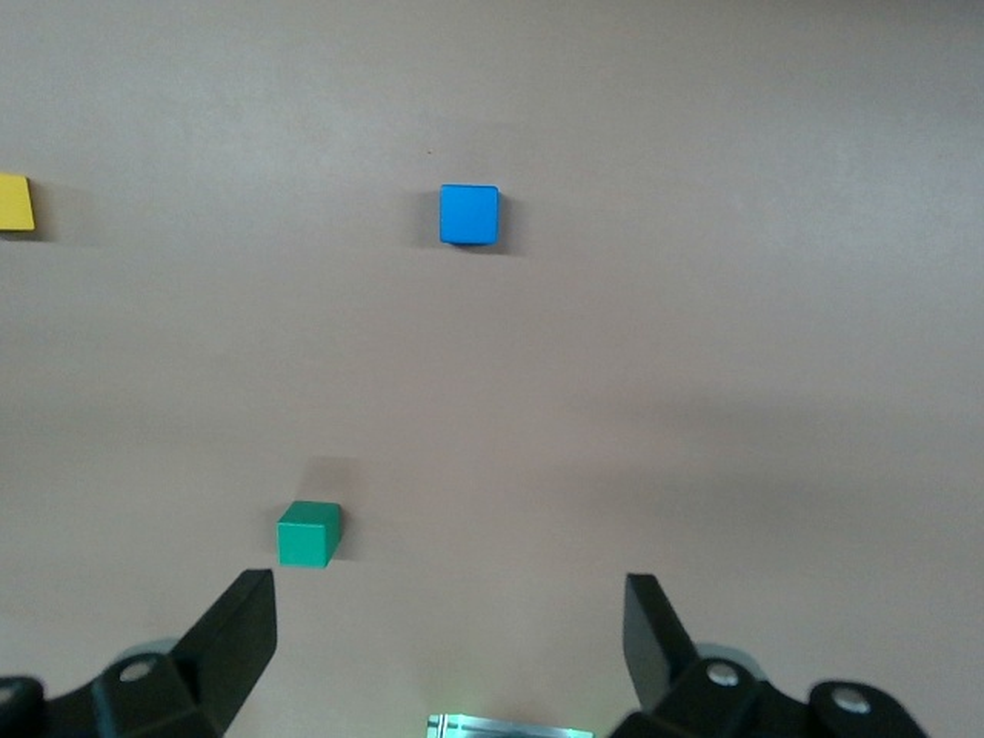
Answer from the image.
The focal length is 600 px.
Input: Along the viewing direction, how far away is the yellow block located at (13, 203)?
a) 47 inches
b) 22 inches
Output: b
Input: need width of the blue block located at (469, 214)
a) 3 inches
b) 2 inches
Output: b
